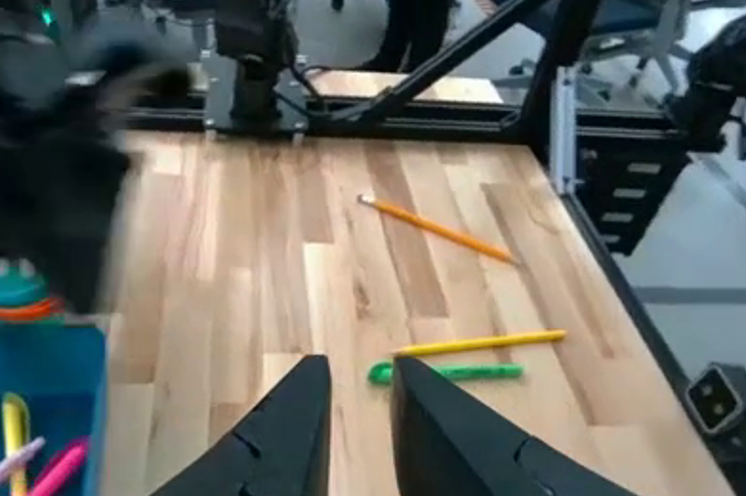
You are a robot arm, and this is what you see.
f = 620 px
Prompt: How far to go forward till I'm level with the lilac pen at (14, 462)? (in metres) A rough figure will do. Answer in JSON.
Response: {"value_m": 0.25}

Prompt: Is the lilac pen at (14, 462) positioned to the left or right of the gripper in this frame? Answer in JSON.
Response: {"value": "left"}

